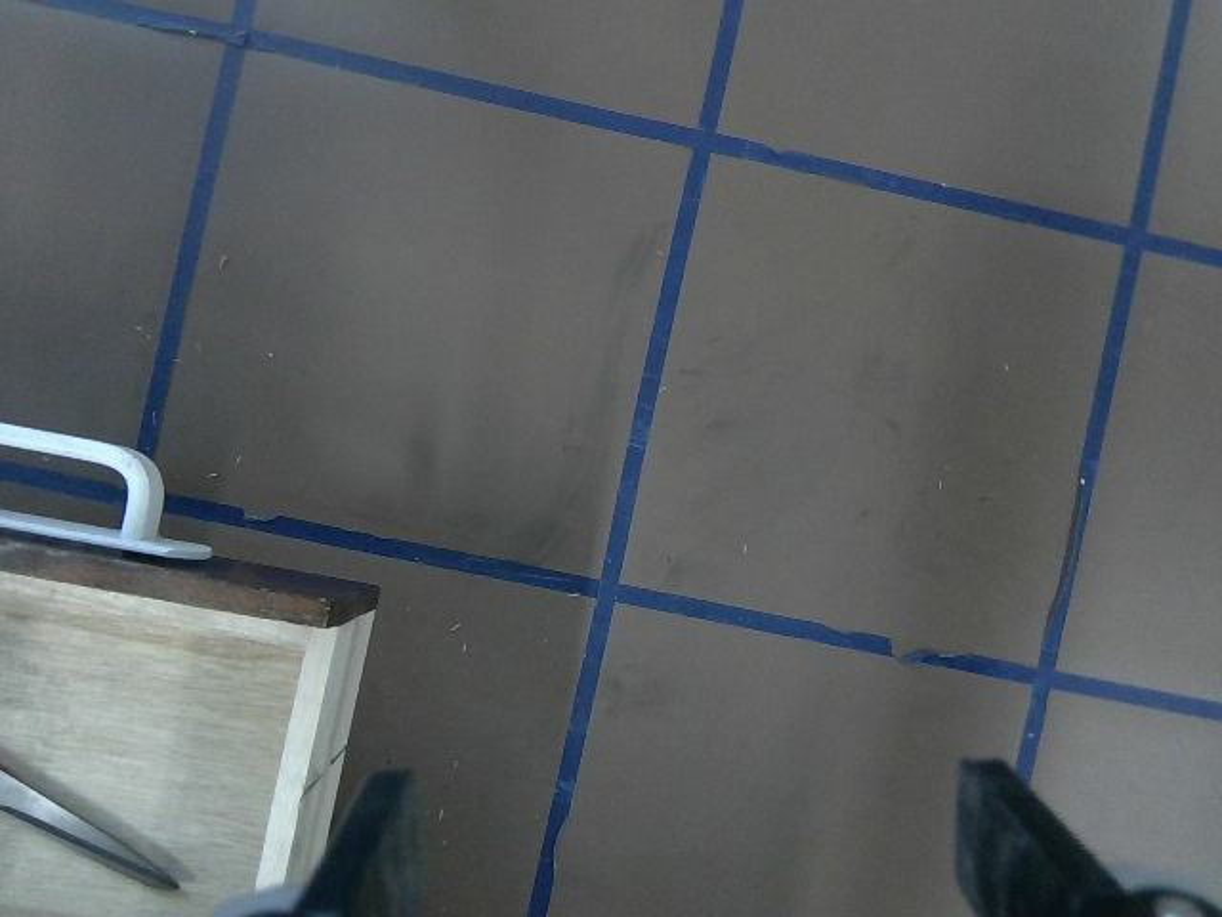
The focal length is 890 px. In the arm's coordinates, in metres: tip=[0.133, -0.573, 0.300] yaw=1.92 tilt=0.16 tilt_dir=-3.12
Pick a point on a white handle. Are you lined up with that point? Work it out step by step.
White handle: at (146, 491)
Going straight down, the gripper lands at: (615, 599)
Offset right in the image ~ -0.165 m
Offset up in the image ~ 0.057 m
Image right, in the arm's axes = (cos(yaw), sin(yaw)) = (cos(1.92), sin(1.92)) = (-0.342, 0.940)
Image up, in the arm's axes = (-sin(yaw), cos(yaw)) = (-0.940, -0.342)
Move = offset right * image right + offset up * image up = -0.165 * (-0.342, 0.940) + 0.057 * (-0.940, -0.342) = (0.003, -0.175) m
Target = tip + move = (0.133, -0.573) + (0.003, -0.175) = (0.136, -0.748) m
Distance to move = sqrt(0.003**2 + (-0.175)**2) = 0.175 m
Lined up (within 0.02 m)? 0.175 >= 0.02, so no
